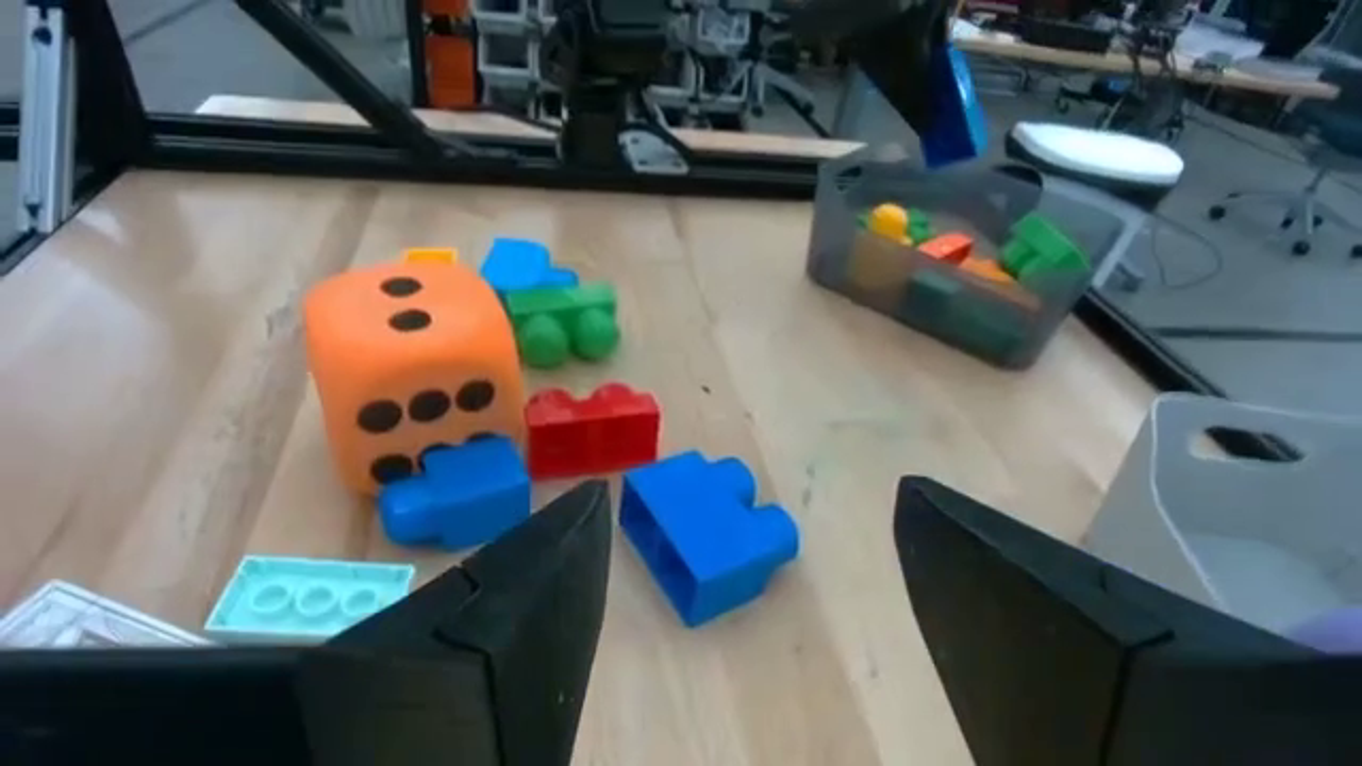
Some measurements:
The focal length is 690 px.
true width of the blue block near (716, 543) (metres): 0.06
the blue block near (716, 543) range from camera (metres): 0.27
3D dist the blue block near (716, 543) to the red block near (592, 435) (metres): 0.09
